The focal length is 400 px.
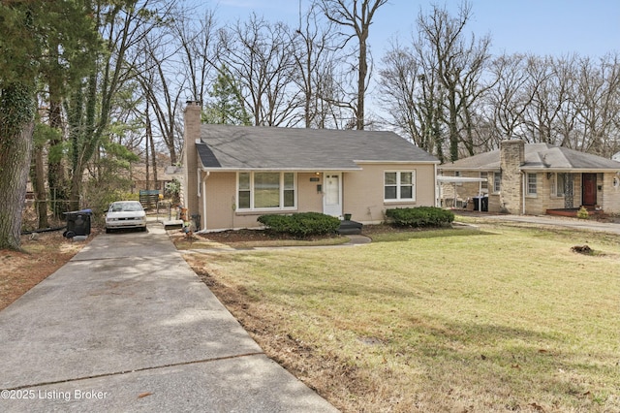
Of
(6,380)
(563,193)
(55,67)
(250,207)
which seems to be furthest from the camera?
(563,193)

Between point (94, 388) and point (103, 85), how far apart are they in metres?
19.7

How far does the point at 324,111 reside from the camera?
35062 mm

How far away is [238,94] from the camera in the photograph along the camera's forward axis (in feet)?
112

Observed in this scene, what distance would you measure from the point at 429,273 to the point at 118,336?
6645 mm

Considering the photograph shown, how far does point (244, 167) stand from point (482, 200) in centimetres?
1837

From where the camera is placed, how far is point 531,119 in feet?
128

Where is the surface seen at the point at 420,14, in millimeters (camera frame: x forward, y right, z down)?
(35531, 9746, -16896)

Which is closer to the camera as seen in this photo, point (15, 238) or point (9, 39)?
point (9, 39)

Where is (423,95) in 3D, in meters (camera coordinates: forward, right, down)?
(38.28, 10.78, -10.50)

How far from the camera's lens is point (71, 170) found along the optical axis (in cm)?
2245

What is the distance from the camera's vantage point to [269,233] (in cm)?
1526

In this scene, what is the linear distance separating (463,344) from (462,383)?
3.99 ft

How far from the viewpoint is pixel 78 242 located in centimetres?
1384

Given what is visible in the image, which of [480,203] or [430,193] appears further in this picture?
[480,203]

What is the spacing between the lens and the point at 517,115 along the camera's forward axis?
126 feet

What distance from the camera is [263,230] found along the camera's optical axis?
1559cm

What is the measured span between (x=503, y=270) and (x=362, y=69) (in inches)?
818

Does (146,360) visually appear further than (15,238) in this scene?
No

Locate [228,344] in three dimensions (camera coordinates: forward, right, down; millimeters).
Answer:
(4449, -901, 1519)

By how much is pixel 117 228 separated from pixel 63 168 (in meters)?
7.50

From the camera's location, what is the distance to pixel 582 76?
37.7 meters

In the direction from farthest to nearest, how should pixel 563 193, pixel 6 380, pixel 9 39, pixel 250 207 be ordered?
pixel 563 193
pixel 250 207
pixel 9 39
pixel 6 380
